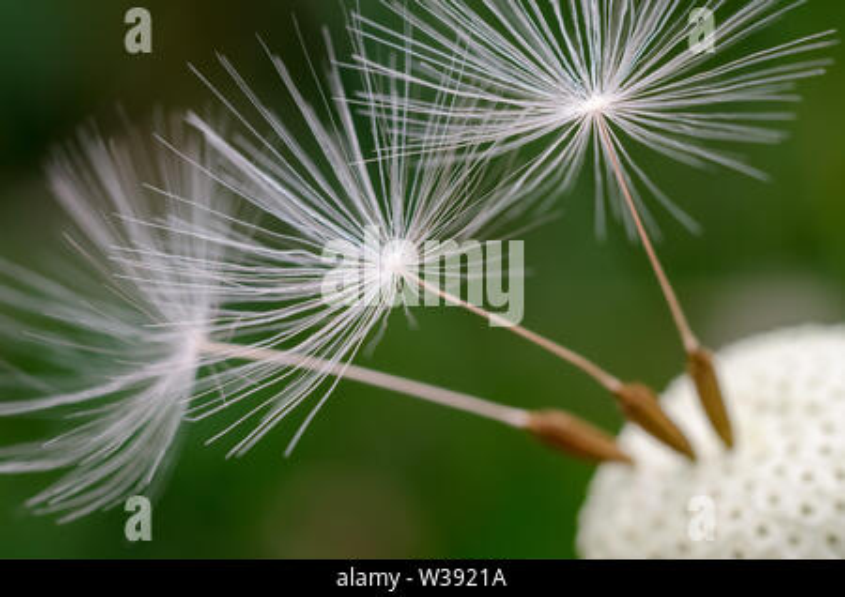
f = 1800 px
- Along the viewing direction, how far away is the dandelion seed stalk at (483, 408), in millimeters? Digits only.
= 49
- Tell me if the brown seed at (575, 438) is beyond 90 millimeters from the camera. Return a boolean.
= false
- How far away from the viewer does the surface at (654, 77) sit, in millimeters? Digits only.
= 49
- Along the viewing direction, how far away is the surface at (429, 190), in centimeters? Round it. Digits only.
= 5
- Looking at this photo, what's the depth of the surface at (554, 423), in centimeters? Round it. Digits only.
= 5
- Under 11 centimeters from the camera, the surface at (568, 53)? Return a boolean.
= true
